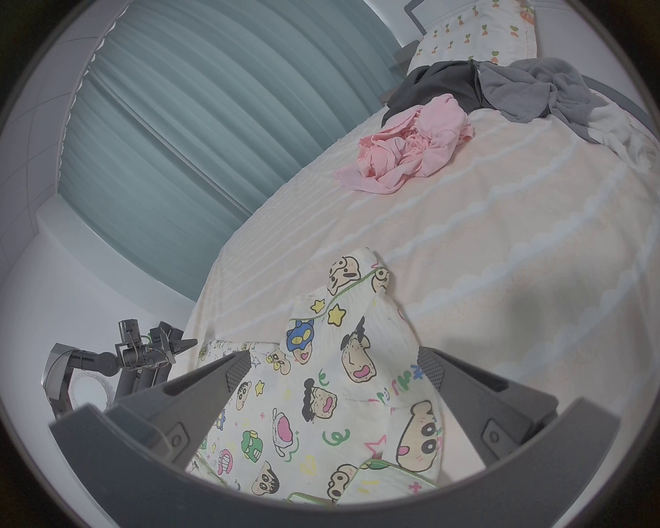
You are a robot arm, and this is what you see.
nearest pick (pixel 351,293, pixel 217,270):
pixel 351,293
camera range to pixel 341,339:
175 millimetres
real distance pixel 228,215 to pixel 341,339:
1547 millimetres
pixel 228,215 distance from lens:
1355 millimetres
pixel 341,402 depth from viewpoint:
125 millimetres
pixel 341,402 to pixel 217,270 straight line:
1053 millimetres
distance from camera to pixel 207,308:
642 millimetres
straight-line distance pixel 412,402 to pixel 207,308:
793 millimetres
